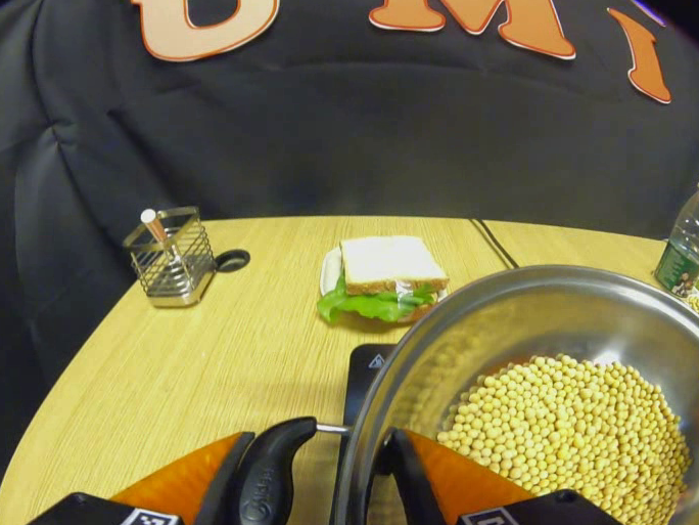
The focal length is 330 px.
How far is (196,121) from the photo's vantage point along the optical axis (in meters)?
0.502

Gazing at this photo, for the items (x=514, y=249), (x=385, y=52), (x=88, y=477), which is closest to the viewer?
(x=88, y=477)

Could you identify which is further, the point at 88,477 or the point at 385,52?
the point at 385,52

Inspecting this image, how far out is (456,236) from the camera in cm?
56.0

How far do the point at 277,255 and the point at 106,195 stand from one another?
1.367 feet

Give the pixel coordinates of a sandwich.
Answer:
(385,277)

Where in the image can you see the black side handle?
(267,497)

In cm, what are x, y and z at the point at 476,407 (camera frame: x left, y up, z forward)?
(-8.3, -10.0, 17.6)

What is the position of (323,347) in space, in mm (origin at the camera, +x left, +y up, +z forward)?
(29, -109, 357)

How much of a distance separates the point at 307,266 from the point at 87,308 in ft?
1.612

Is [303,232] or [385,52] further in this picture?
[303,232]

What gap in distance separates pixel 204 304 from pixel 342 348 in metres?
0.217

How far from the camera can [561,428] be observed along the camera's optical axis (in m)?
0.152

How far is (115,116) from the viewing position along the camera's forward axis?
1.532 feet

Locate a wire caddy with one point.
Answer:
(170, 257)

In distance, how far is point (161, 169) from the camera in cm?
56.8

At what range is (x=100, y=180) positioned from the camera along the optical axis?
1.690ft

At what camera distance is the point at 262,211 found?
2.109 feet

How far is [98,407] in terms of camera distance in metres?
0.259

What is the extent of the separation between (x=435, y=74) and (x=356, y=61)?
0.128 metres
